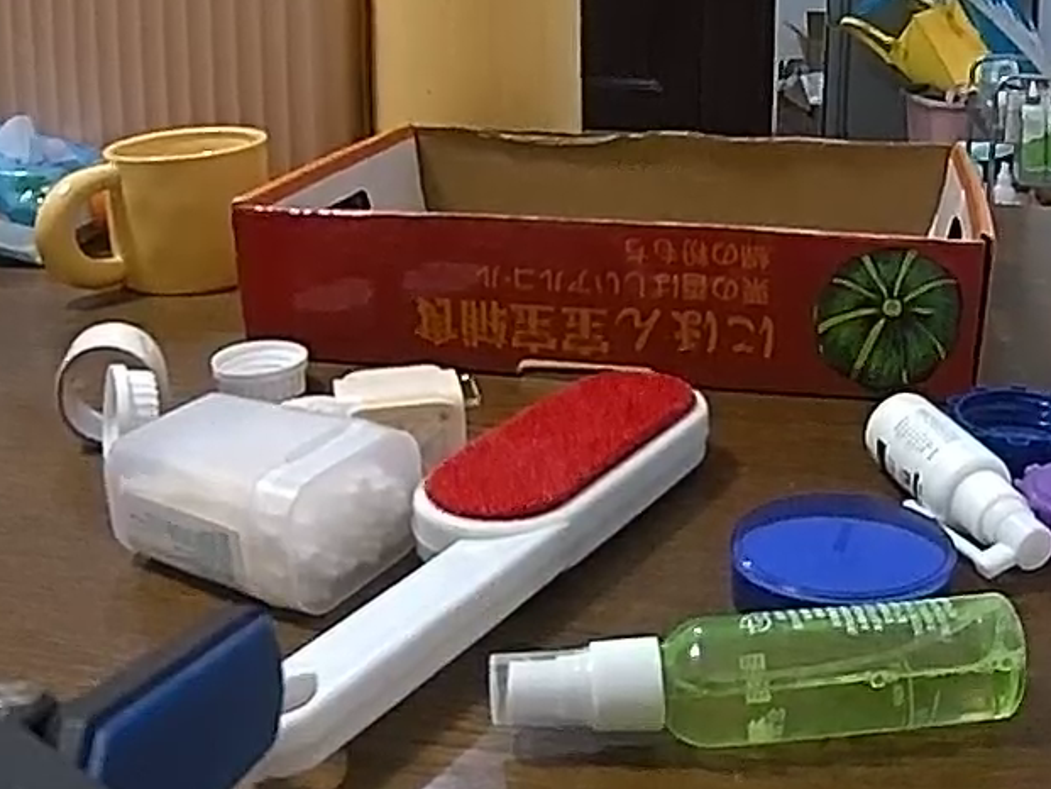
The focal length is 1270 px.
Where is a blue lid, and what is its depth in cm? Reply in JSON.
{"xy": [838, 561], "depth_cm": 35.2}
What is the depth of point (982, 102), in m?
2.490
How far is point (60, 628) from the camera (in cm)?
32.7
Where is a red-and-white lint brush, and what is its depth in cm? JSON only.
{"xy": [508, 527], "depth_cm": 35.0}
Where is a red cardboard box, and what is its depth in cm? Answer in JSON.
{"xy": [610, 290], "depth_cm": 51.0}
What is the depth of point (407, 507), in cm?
37.0
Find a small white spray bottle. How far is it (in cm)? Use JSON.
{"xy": [957, 476], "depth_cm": 39.2}
